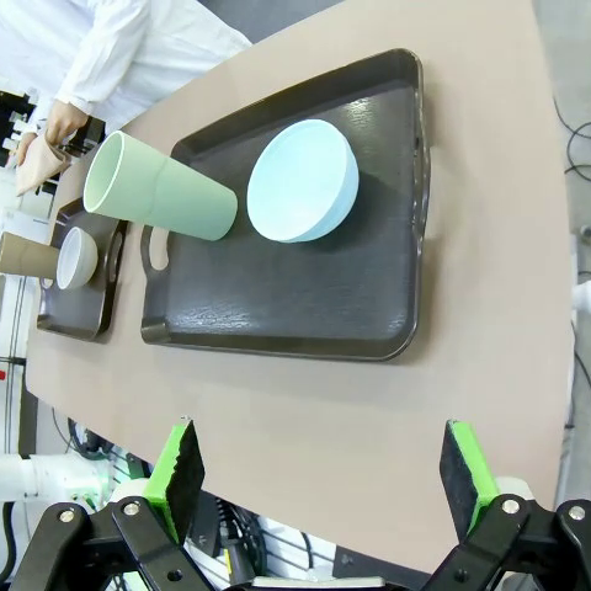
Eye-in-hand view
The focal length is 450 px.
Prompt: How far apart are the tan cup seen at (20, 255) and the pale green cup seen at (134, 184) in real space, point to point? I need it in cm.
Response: 56.0 cm.

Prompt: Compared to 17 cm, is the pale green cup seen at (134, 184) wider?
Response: No.

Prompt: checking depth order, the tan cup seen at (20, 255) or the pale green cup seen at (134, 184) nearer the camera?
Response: The pale green cup.

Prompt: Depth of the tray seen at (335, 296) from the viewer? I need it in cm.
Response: 39.7 cm.

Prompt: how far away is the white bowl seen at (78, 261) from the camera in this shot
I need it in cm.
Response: 68.1 cm.

